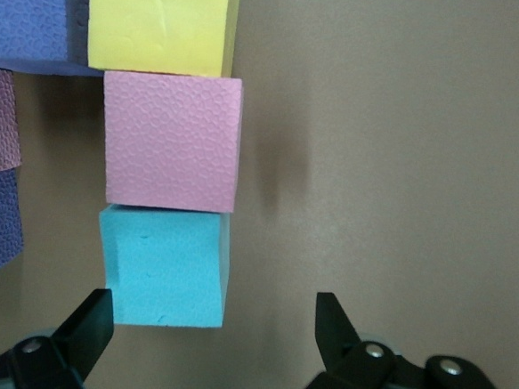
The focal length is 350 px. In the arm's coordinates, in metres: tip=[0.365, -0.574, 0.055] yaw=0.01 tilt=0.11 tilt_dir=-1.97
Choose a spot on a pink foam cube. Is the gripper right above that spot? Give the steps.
Pink foam cube: pixel (172, 125)
Spot straight below the gripper: (215, 307)
Offset right in the image ~ -0.017 m
Offset up in the image ~ 0.087 m
Image right, in the arm's axes = (cos(yaw), sin(yaw)) = (cos(0.01), sin(0.01)) = (1.000, 0.010)
Image up, in the arm's axes = (-sin(yaw), cos(yaw)) = (-0.010, 1.000)
Move = offset right * image right + offset up * image up = -0.017 * (1.000, 0.010) + 0.087 * (-0.010, 1.000) = (-0.018, 0.087) m
Goal = tip + move = (0.365, -0.574) + (-0.018, 0.087) = (0.347, -0.487) m
Distance to move = sqrt((-0.018)**2 + 0.087**2) = 0.089 m
Lined up (within 0.02 m)? 0.089 >= 0.02, so no
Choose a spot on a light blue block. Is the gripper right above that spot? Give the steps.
Light blue block: pixel (167, 255)
Spot straight below the gripper: (215, 307)
Offset right in the image ~ -0.022 m
Offset up in the image ~ 0.027 m
Image right, in the arm's axes = (cos(yaw), sin(yaw)) = (cos(0.01), sin(0.01)) = (1.000, 0.010)
Image up, in the arm's axes = (-sin(yaw), cos(yaw)) = (-0.010, 1.000)
Move = offset right * image right + offset up * image up = -0.022 * (1.000, 0.010) + 0.027 * (-0.010, 1.000) = (-0.022, 0.027) m
Goal = tip + move = (0.365, -0.574) + (-0.022, 0.027) = (0.343, -0.547) m
Distance to move = sqrt((-0.022)**2 + 0.027**2) = 0.035 m
Lined up (within 0.02 m)? 0.035 >= 0.02, so no
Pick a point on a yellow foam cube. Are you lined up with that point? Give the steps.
Yellow foam cube: pixel (164, 17)
Spot straight below the gripper: (215, 307)
Offset right in the image ~ -0.019 m
Offset up in the image ~ 0.132 m
Image right, in the arm's axes = (cos(yaw), sin(yaw)) = (cos(0.01), sin(0.01)) = (1.000, 0.010)
Image up, in the arm's axes = (-sin(yaw), cos(yaw)) = (-0.010, 1.000)
Move = offset right * image right + offset up * image up = -0.019 * (1.000, 0.010) + 0.132 * (-0.010, 1.000) = (-0.020, 0.132) m
Goal = tip + move = (0.365, -0.574) + (-0.020, 0.132) = (0.345, -0.442) m
Distance to move = sqrt((-0.020)**2 + 0.132**2) = 0.134 m
Lined up (within 0.02 m)? 0.134 >= 0.02, so no
